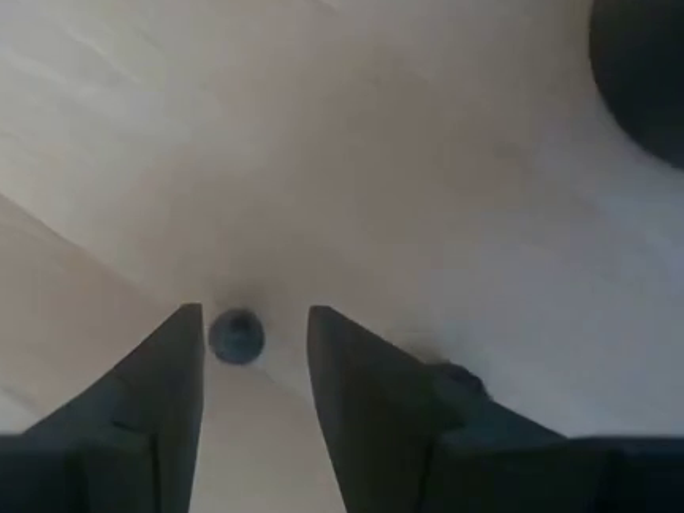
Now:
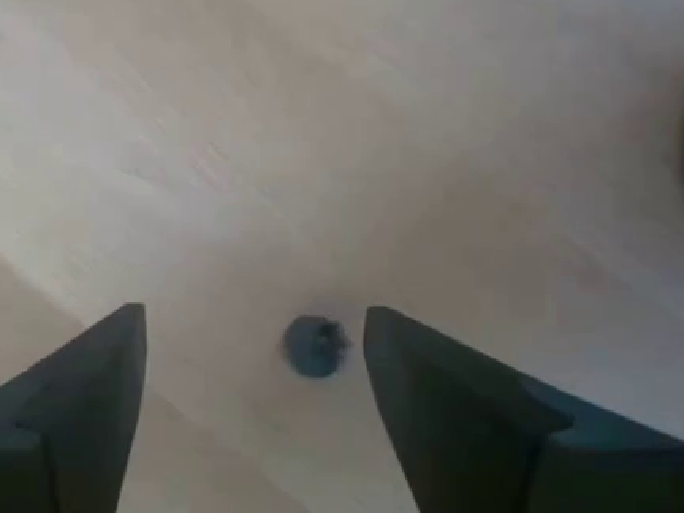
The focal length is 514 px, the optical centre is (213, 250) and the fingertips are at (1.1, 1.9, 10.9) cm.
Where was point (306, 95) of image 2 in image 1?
out of view
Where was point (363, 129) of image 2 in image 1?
[300, 29]
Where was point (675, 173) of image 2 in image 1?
[579, 51]
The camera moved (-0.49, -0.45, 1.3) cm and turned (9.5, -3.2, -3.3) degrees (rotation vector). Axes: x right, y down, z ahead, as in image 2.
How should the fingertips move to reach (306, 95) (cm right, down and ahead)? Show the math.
In image 1: out of view, so can't triangulate
Estimated depth ≈ 13.5 cm
Right of the camera = (x − centre x) × depth / focal length = (306 − 213) × 13.5 / 514 = 2.4 cm
Down from the camera = (y − centre y) × depth / focal length = (95 − 250) × 13.5 / 514 = -4.1 cm
Offset = (right, down, depth) − fingertips = (2.4, -4.1, 13.5) − (1.1, 1.9, 10.9) = (1.3, -6.0, 2.6) cm
Would the fingertips close on that exact spot? no
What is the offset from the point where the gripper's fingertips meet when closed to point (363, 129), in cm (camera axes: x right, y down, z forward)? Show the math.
In image 1: (300, 29)
Lens distortion: small
Corrected for the turn = (300, 29) rotated by (-9.5, 3.2, 3.3) degrees = (334, 128)
Parallax in x = 334 − 363 = -29 px
Pixels from centre = 334 − 213 = 121 px
Depth = (focal length × move right − pixels from centre × move ahead) / parallax = (514 × (-0.49) − 121 × 1.3) / (-29) = (-251.86 − 157.3) / (-29) = -409.16 / (-29) = 14.1 cm
Right of the camera = (x − centre x) × depth / focal length = (363 − 213) × 14.1 / 514 = 4.1 cm
Down from the camera = (y − centre y) × depth / focal length = (129 − 250) × 14.1 / 514 = -3.3 cm
Offset = (right, down, depth) − fingertips = (4.1, -3.3, 14.1) − (1.1, 1.9, 10.9) = (3.0, -5.2, 3.2) cm
Would the fingertips close on that exact spot? no
